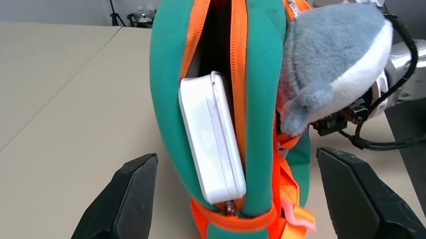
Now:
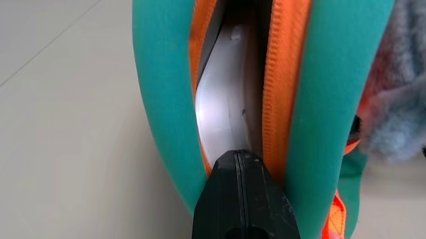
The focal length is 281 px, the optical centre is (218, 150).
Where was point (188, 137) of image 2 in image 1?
[181, 128]
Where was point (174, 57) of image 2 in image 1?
[171, 86]
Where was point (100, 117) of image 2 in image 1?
[109, 143]
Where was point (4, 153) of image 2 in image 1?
[36, 176]
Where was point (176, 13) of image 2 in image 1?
[171, 65]
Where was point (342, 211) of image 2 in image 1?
[296, 189]
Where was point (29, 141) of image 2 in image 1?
[54, 166]
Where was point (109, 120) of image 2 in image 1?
[116, 145]
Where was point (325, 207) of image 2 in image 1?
[260, 159]
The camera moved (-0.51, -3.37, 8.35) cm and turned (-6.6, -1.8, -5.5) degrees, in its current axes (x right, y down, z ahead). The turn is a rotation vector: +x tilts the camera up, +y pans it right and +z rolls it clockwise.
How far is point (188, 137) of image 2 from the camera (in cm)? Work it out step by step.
Same point in image 1: (181, 128)
Lens distortion: small
With the camera's turn undone = (181, 128) rotated by (6.6, 1.8, 5.5) degrees = (193, 92)
Shift in y = 92 - 137 = -45 px
Pixels from centre = 92 - 150 = -58 px
Depth = (focal length × move down - pixels from centre × move ahead) / shift = (281 × (-3.37) - (-58) × 8.35) / (-45) = (-946.97 - (-484.3)) / (-45) = -462.67 / (-45) = 10.3 cm
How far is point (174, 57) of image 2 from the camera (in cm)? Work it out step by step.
Same point in image 1: (171, 86)
Lens distortion: small
With the camera's turn undone = (171, 86) rotated by (6.6, 1.8, 5.5) degrees = (187, 47)
Shift in x = 187 - 174 = 13 px
Pixels from centre = 187 - 218 = -31 px
Depth = (focal length × move right - pixels from centre × move ahead) / shift = (281 × (-0.51) - (-31) × 8.35) / 13 = (-143.31 - (-258.85)) / 13 = 115.54 / 13 = 8.9 cm
